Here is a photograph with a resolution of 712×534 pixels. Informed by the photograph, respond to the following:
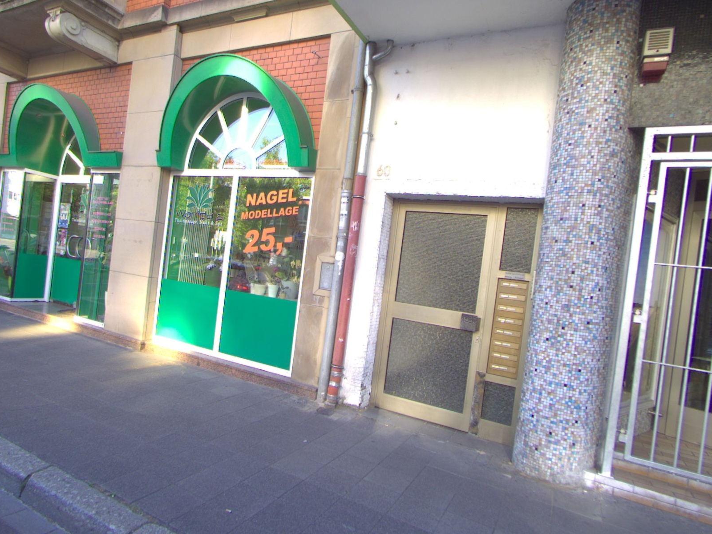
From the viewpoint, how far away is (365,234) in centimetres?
468

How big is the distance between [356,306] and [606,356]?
2.27 m

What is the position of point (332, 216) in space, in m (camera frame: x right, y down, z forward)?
(-0.26, -0.52, 4.74)

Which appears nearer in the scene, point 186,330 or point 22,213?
point 186,330

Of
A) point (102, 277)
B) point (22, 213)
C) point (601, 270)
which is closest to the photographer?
point (601, 270)

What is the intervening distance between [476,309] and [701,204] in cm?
224

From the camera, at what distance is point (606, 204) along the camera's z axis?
3427 mm

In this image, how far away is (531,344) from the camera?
363cm

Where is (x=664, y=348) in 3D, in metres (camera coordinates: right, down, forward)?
(2.93, 0.75, 4.33)

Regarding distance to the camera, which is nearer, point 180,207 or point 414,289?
point 414,289

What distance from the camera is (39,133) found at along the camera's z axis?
7320 mm

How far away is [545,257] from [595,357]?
2.68ft

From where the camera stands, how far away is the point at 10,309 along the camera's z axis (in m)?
7.10

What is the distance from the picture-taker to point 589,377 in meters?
3.45

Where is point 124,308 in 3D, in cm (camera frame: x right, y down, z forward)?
(-321, 56, 591)

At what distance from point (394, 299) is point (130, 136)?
439 cm

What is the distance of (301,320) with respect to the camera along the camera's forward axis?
191 inches

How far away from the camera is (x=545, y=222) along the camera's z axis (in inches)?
164

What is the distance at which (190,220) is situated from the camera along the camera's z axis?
6.08m

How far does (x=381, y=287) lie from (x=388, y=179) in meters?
1.10

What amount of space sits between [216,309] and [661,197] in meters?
4.79

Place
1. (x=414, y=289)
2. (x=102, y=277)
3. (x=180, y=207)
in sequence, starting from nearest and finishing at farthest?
(x=414, y=289) < (x=180, y=207) < (x=102, y=277)

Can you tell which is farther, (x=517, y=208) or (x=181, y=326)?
(x=181, y=326)
